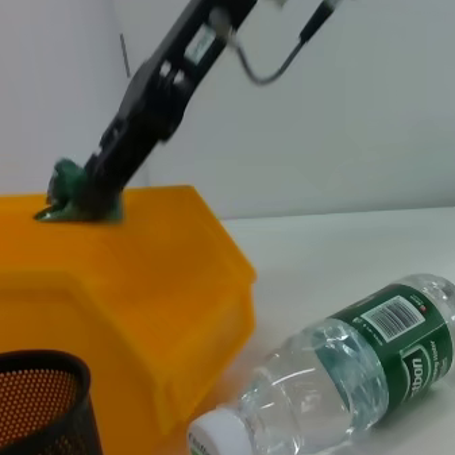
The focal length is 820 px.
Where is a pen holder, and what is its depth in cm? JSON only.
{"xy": [0, 425], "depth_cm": 35.0}
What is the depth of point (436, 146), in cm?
78.9
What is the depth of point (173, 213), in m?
0.522
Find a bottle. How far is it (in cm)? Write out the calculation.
Position in the image: (344, 371)
Edge pixels: (304, 329), (357, 432)
Size in pixels = √((357 - 304)² + (432 - 329)²) = 116 px
True size ≈ 5.8 cm
Depth = focal length × true size / size in pixels = 820 × 5.8 / 116 = 41.0 cm
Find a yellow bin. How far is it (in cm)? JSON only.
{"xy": [143, 296], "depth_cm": 53.9}
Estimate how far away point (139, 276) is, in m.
0.540
